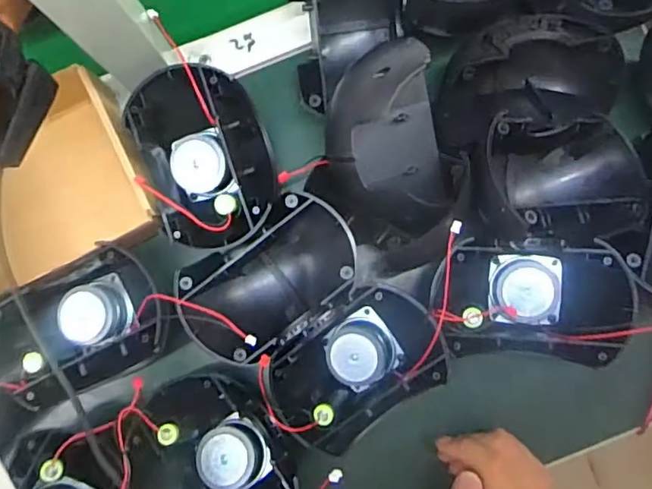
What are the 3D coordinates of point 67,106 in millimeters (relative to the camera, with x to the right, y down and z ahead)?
(-219, -116, 461)

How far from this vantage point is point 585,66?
422 mm

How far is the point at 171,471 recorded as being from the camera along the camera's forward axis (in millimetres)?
417

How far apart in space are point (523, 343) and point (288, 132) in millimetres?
261

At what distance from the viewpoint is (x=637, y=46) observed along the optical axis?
1.443ft

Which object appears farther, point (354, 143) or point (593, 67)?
point (593, 67)

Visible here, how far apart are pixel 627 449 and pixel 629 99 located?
3.309 feet

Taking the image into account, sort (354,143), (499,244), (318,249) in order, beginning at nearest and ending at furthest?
(354,143)
(499,244)
(318,249)

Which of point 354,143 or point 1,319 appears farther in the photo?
point 1,319

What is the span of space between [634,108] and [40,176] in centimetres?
50.0

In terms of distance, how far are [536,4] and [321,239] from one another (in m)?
0.253

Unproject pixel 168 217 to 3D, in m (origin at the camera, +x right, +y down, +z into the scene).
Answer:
(-0.118, -0.020, 0.411)

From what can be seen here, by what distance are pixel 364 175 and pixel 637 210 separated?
0.204m

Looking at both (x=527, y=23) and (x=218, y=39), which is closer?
(x=527, y=23)

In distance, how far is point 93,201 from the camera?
1.627ft

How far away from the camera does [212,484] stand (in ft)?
1.301

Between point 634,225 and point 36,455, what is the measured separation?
46.4 centimetres

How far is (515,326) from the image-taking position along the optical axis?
41.7 centimetres

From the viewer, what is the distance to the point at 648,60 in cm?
43.3

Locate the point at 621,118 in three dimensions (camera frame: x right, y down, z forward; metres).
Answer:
(0.250, -0.106, 0.461)

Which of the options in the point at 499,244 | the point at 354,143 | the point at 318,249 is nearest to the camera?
the point at 354,143

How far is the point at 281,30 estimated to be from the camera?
0.480 meters

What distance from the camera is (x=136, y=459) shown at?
0.412 m
